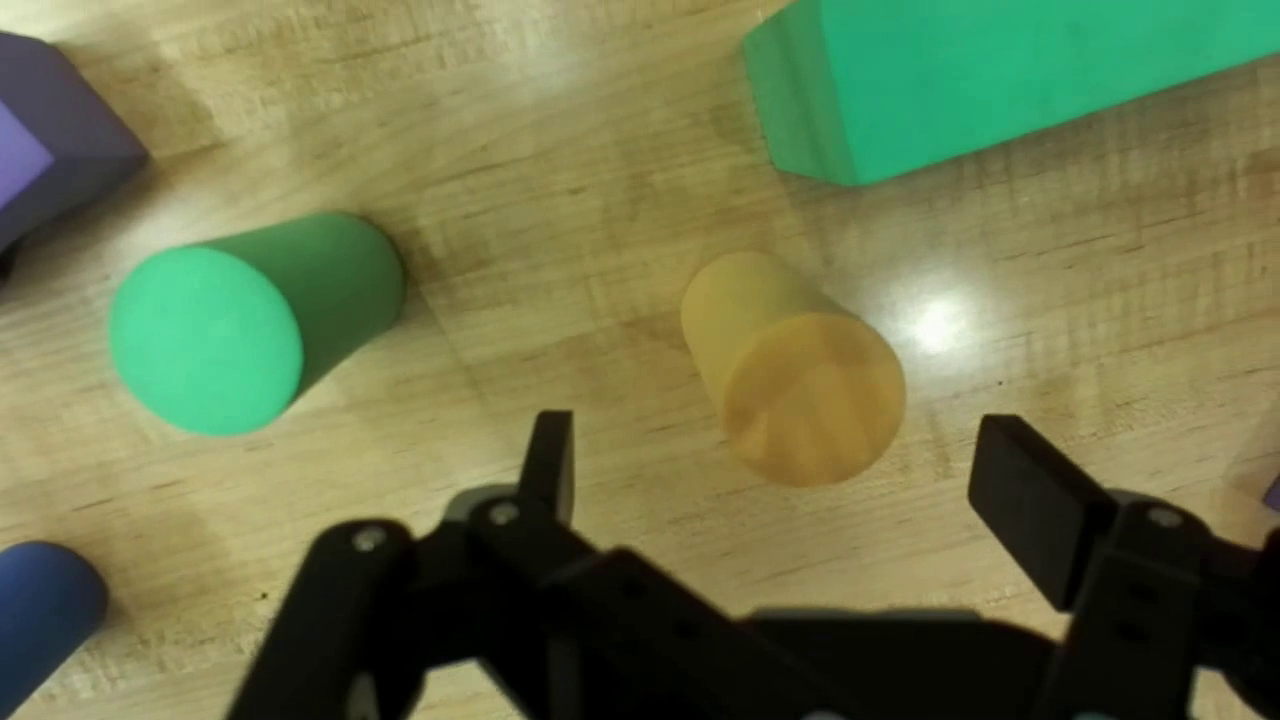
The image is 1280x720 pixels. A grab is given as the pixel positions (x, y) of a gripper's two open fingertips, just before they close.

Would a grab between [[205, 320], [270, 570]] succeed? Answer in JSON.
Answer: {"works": false, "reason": "finger_hits_object"}

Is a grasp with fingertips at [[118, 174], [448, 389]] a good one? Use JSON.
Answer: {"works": true}

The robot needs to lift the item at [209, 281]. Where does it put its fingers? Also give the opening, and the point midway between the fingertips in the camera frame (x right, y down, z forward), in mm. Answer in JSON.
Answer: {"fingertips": [[203, 192], [339, 423]], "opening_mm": 60, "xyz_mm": [-86, -11, 172]}

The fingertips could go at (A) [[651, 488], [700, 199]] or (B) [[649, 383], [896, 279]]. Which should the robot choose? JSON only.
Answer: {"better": "B", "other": "slips"}

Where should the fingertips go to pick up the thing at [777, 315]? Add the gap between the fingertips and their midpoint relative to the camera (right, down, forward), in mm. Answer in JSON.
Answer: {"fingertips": [[677, 433], [885, 281]], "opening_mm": 60, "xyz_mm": [33, 0, 173]}

